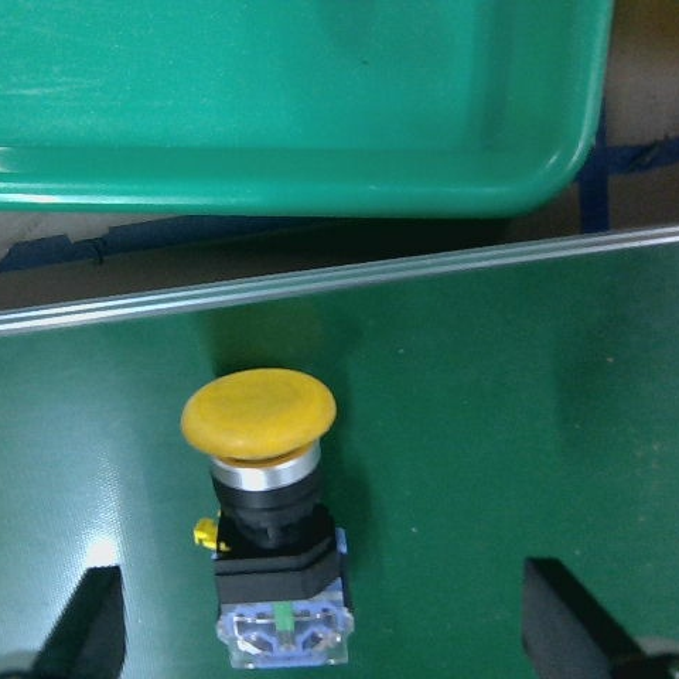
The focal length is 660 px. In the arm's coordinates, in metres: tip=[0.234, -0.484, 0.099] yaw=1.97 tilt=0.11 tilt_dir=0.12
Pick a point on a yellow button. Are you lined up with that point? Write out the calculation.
Yellow button: at (262, 413)
Going straight down, the gripper lands at: (316, 546)
Error right in the picture ≈ -0.013 m
Error up in the picture ≈ 0.036 m
Picture right, in the arm's axes = (cos(yaw), sin(yaw)) = (cos(1.97), sin(1.97)) = (-0.389, 0.921)
Picture up, in the arm's axes = (-sin(yaw), cos(yaw)) = (-0.921, -0.389)
Move = error right × picture right + error up × picture up = -0.013 × (-0.389, 0.921) + 0.036 × (-0.921, -0.389) = (-0.028, -0.026) m
Target = tip + move = (0.234, -0.484) + (-0.028, -0.026) = (0.206, -0.510) m
Length of the move = √((-0.028)² + (-0.026)²) = 0.038 m
Lined up (within 0.02 m)? 0.038 ≥ 0.02, so no
